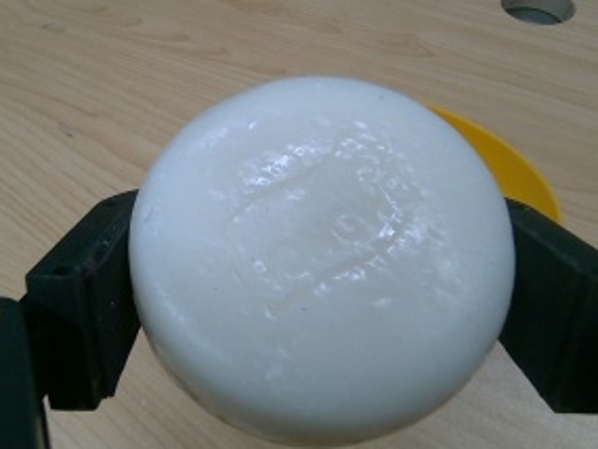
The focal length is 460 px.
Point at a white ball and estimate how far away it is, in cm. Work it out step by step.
Location: (322, 257)
Opposite edges: (131, 262), (513, 262)
Apparent size = 513 − 131 = 382 px
Real size ≈ 6.3 cm
Depth = focal length × real size ÷ apparent size = 460 × 6.3 ÷ 382 = 7.6 cm
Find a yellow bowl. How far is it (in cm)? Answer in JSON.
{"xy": [521, 183], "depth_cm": 17.8}
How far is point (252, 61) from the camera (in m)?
0.319
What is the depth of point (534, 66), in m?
0.294
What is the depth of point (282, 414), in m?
0.065
